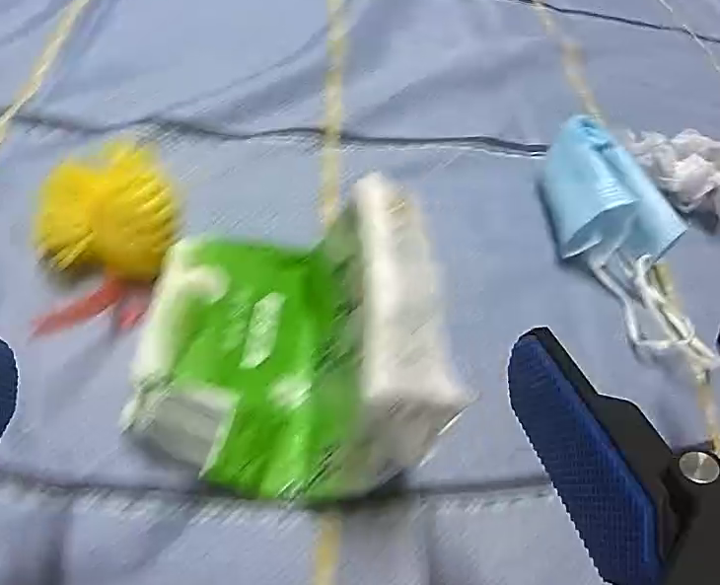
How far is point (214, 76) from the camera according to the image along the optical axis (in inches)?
11.00

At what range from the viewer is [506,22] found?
0.361 meters

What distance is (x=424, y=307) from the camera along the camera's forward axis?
5.65 inches

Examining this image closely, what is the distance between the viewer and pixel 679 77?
0.367 metres

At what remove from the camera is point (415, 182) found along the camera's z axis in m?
0.262

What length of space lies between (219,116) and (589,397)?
218 millimetres

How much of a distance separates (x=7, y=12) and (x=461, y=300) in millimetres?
299

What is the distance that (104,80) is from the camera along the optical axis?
264 millimetres

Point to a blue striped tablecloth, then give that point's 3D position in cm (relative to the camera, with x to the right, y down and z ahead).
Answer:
(263, 49), at (-5.0, -12.8, 30.0)

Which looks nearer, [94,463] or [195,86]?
[94,463]

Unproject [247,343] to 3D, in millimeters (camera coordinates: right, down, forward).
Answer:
(-34, 16, 184)

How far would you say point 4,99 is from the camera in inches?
9.64

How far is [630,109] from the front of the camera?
1.083 ft

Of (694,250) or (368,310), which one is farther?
(694,250)

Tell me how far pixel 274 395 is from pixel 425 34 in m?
0.244

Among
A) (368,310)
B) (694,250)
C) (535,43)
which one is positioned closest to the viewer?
(368,310)

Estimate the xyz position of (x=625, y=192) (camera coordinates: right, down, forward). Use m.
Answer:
(0.110, -0.036, 0.230)

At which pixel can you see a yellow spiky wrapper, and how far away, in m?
(110, 217), 0.188 m
